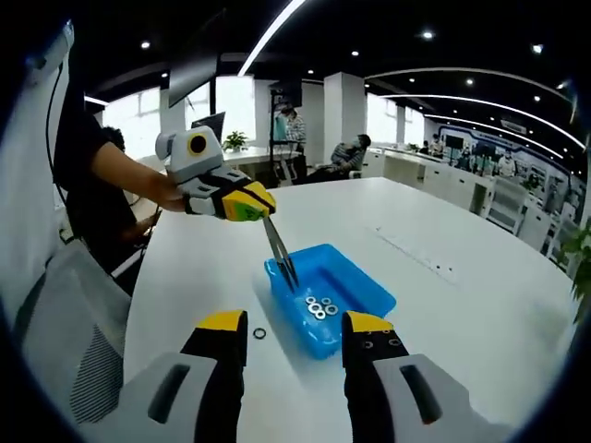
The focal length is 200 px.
greater camera distance (point (x=258, y=185), point (x=400, y=98)): Point (x=400, y=98)
farthest of point (x=135, y=213) and point (x=413, y=256): Point (x=135, y=213)
point (x=448, y=148) distance to camera: 3.69 metres
